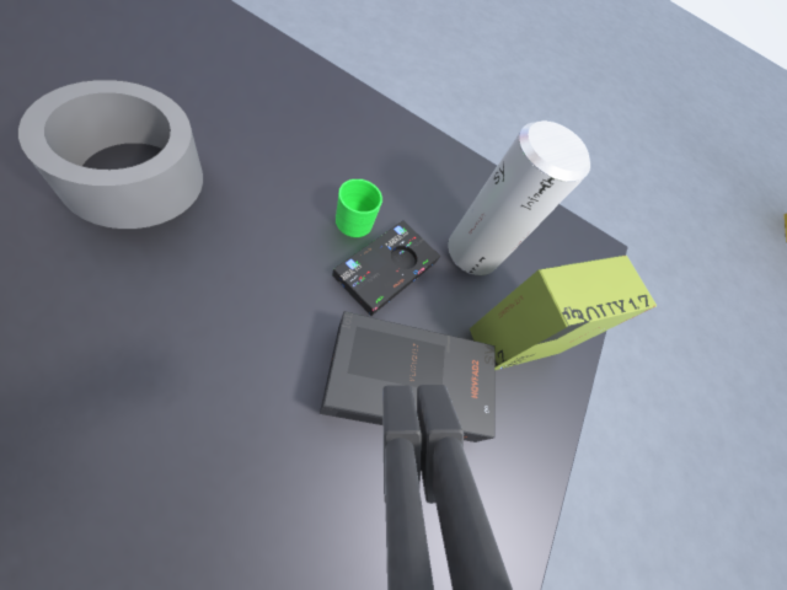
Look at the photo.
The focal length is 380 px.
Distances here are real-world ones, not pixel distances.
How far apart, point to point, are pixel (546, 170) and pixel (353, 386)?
18.6 centimeters
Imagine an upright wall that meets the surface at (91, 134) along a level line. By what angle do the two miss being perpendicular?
90 deg
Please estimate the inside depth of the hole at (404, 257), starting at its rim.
0.6 centimeters
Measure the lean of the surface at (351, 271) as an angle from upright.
90 deg
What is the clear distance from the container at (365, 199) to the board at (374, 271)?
1.3 centimeters
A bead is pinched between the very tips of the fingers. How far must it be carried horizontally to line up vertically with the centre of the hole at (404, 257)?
16.5 centimeters
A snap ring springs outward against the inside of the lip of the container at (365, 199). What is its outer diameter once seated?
3.4 centimeters
